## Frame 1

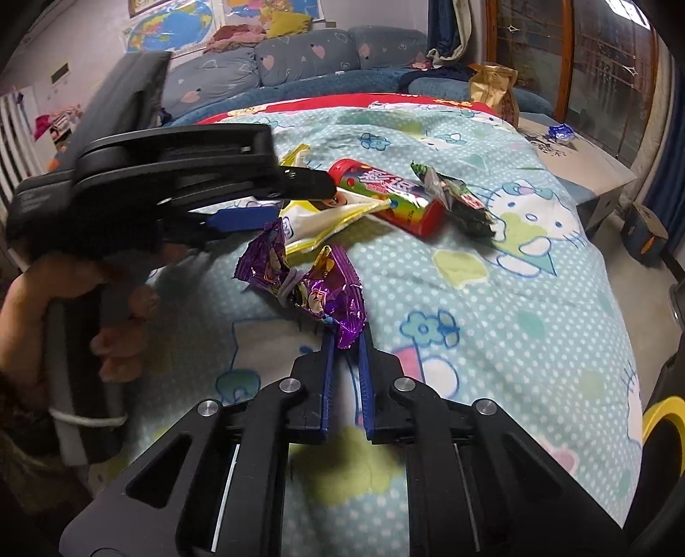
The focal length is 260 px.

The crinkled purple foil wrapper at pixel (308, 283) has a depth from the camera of 13.0 cm.
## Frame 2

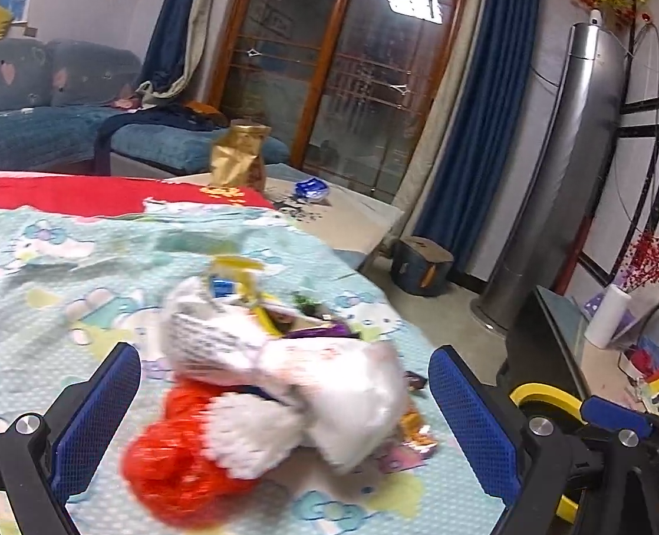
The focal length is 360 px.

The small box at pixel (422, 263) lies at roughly 186.0 cm from the camera.
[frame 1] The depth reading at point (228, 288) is 15.6 cm.
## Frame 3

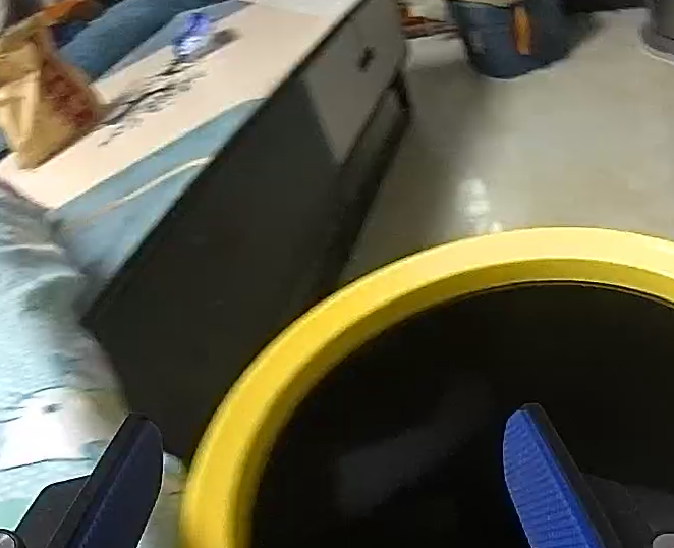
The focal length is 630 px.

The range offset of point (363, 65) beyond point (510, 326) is 97.2 cm.
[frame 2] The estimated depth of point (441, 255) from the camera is 193.8 cm.
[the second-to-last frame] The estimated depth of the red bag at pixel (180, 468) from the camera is 14.8 cm.
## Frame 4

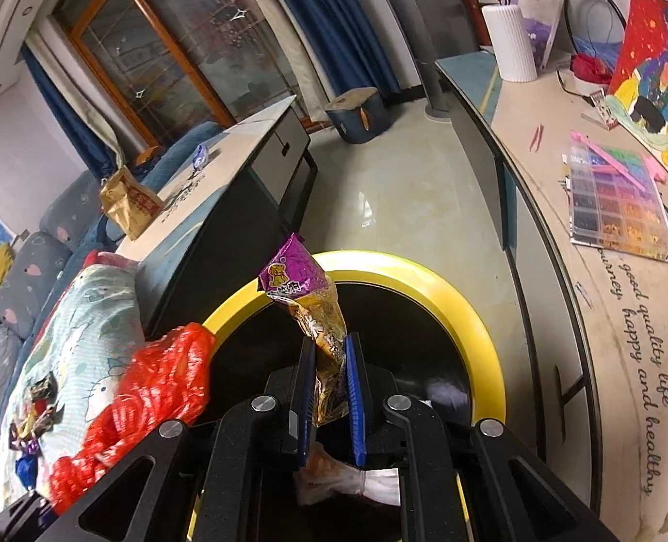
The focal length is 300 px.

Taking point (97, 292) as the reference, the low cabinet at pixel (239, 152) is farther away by 58.4 cm.
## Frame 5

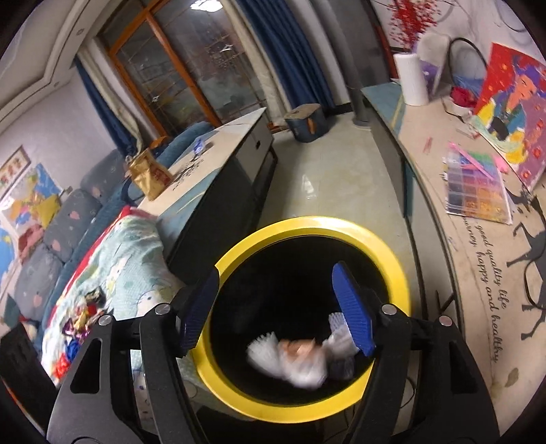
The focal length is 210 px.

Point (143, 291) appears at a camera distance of 27.0 cm.
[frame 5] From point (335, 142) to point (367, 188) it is 60.5 cm.
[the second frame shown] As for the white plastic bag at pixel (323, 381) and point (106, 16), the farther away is point (106, 16).
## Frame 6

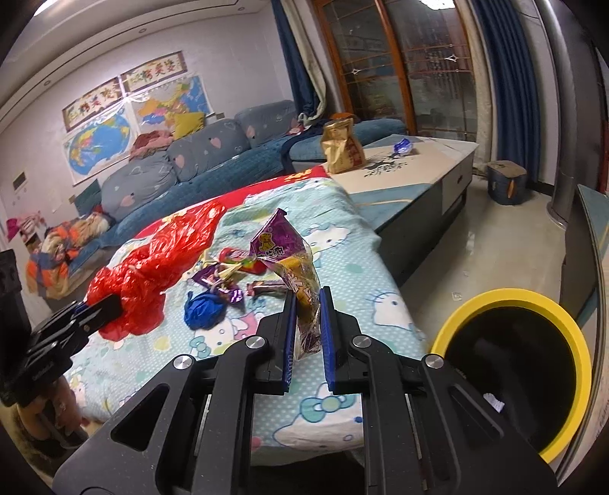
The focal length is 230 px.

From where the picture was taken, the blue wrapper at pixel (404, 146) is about 108.0 cm away.
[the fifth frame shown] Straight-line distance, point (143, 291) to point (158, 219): 61.1 cm.
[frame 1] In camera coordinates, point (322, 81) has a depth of 158.3 cm.
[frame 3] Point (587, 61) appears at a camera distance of 154.9 cm.
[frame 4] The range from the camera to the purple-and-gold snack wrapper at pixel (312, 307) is 12.2 cm.
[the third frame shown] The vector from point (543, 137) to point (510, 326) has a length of 114.0 cm.
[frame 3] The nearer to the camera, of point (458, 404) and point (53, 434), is point (53, 434).
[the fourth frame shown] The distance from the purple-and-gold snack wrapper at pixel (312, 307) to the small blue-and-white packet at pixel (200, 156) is 120.0 cm.
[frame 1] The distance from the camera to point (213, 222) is 15.9 cm.
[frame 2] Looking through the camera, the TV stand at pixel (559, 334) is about 95.2 cm away.
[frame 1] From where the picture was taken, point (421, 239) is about 16.2 cm away.
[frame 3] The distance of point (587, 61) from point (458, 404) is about 150.2 cm.
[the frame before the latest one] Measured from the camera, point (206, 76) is 190.0 cm away.
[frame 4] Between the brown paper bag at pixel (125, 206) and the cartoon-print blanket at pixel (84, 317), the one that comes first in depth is the cartoon-print blanket.
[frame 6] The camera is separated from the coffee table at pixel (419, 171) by 88.6 cm.
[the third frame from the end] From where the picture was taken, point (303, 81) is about 155.7 cm away.
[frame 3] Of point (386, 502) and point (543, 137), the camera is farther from point (543, 137).
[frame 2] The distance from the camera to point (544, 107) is 176.5 cm.
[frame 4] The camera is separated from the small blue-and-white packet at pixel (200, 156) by 107.8 cm.
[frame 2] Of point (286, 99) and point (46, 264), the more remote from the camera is point (286, 99).
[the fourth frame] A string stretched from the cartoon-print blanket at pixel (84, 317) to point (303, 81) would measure 175.3 cm.
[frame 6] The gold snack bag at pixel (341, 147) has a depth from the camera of 101.4 cm.
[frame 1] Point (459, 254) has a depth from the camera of 15.2 cm.
